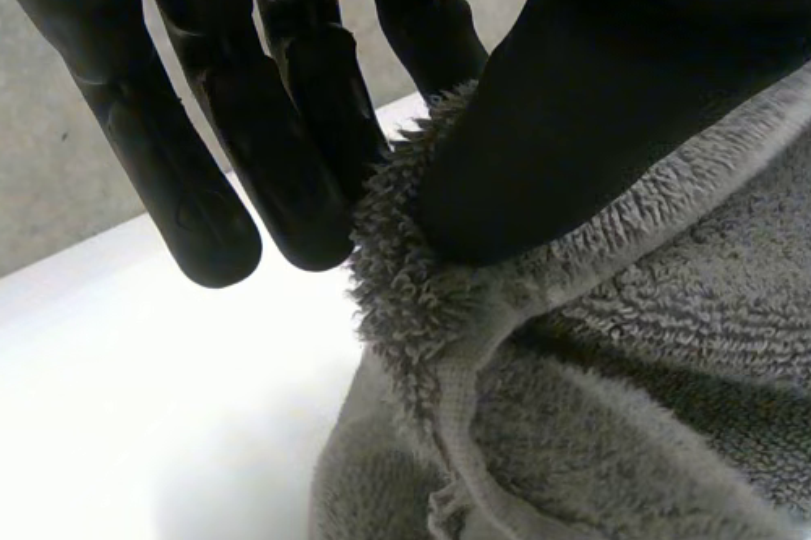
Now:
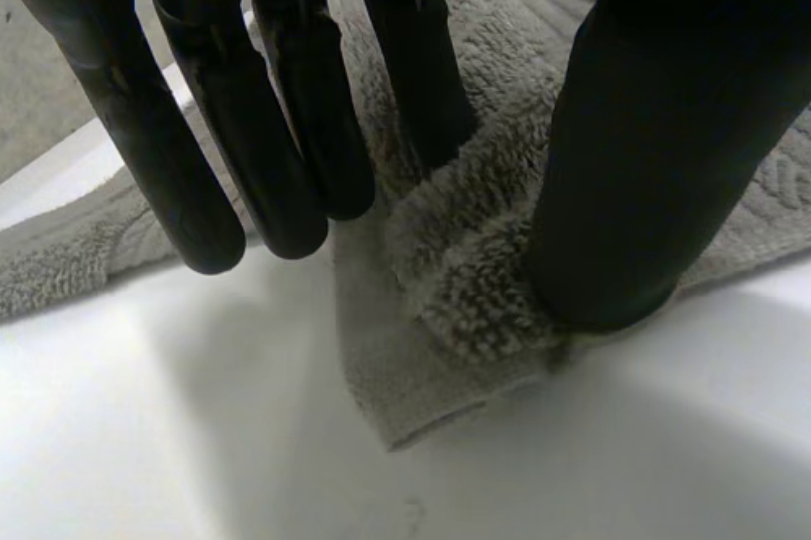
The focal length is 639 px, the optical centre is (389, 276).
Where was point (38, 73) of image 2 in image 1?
[76, 184]
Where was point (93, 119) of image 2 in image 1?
[113, 227]
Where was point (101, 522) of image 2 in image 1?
out of view
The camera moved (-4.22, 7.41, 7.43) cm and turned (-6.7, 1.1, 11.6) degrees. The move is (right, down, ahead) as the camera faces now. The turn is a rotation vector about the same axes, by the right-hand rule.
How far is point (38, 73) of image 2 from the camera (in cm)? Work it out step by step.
In image 1: (76, 184)
Lens distortion: small
With the camera's turn undone = (76, 184) rotated by (6.7, -1.1, -11.6) degrees = (35, 174)
Parallax in y = 174 - 73 = 101 px
Pixels from centre = 174 - 276 = -102 px
Depth = (focal length × move down - pixels from centre × move ahead) / parallax = (639 × 7.41 - (-102) × 7.43) / 101 = (4734.99 - (-757.86)) / 101 = 5492.85 / 101 = 54.4 cm
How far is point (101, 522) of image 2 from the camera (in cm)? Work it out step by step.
In image 1: out of view, so can't triangulate
Depth ≈ 12.8 cm
